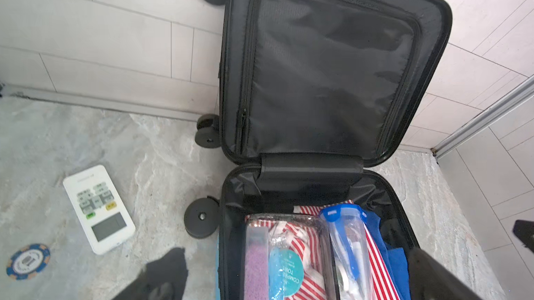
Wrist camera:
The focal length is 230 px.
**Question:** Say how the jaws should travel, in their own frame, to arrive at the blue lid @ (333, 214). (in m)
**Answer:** right by 0.069, down by 0.248, forward by 0.257

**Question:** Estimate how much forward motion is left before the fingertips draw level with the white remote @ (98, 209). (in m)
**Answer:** 0.211

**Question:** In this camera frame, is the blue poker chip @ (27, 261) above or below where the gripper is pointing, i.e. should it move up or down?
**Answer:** down

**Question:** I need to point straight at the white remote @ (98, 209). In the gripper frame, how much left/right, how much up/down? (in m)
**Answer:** left by 0.307, down by 0.183

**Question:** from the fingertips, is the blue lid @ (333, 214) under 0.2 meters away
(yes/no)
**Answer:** No

